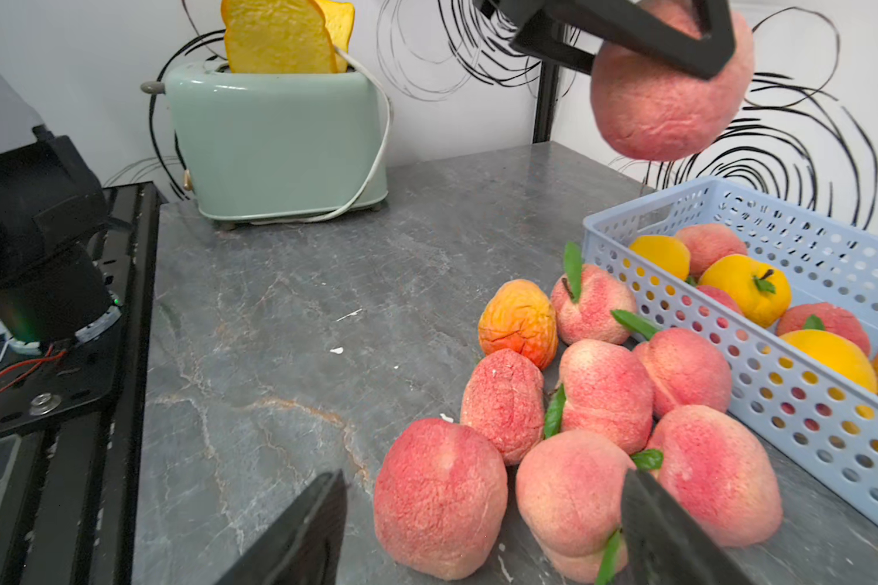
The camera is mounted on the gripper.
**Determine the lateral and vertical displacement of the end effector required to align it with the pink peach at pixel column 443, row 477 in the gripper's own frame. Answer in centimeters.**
left by 2.1 cm / down by 8.8 cm

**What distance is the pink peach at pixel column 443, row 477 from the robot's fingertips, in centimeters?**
11.4 cm

